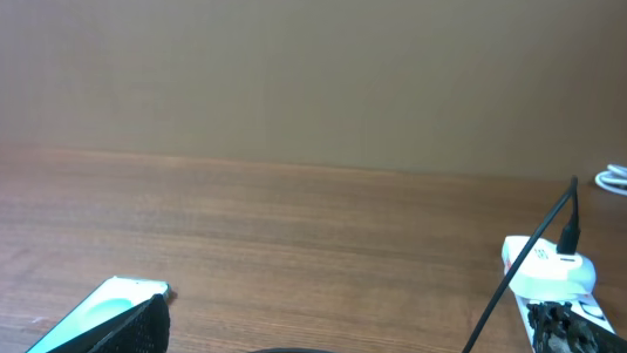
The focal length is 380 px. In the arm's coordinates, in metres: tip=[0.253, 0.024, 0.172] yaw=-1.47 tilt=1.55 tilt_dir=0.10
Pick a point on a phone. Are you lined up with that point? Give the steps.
Phone: at (123, 292)
Where the gripper would land if lowered vertically: below the picture
Gap right in the picture ≈ -0.212 m
Gap up in the picture ≈ 0.200 m
Picture right, in the arm's axes = (cos(yaw), sin(yaw)) = (cos(-1.47), sin(-1.47)) = (0.101, -0.995)
Picture up, in the arm's axes = (-sin(yaw), cos(yaw)) = (0.995, 0.101)
Move = gap right × picture right + gap up × picture up = -0.212 × (0.101, -0.995) + 0.200 × (0.995, 0.101) = (0.178, 0.231) m
Goal = tip + move = (0.253, 0.024) + (0.178, 0.231) = (0.431, 0.255) m
Length of the move = √(0.178² + 0.231²) = 0.292 m
Lined up (within 0.02 m)? 0.292 ≥ 0.02, so no
